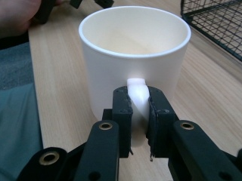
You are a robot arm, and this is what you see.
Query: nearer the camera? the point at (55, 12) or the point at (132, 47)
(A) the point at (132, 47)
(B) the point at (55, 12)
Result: (A) the point at (132, 47)
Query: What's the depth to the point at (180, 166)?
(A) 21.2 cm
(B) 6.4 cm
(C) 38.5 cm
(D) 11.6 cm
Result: (B) 6.4 cm
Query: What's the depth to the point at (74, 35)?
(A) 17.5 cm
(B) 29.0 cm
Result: (B) 29.0 cm
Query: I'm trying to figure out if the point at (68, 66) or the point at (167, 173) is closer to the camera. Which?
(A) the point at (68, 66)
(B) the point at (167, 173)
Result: (B) the point at (167, 173)
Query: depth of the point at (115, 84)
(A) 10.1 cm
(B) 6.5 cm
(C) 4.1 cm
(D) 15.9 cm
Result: (A) 10.1 cm
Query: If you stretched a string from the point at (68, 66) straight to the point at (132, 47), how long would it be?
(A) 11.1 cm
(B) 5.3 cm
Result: (A) 11.1 cm
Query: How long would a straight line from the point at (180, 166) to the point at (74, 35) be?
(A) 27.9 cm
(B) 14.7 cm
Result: (A) 27.9 cm
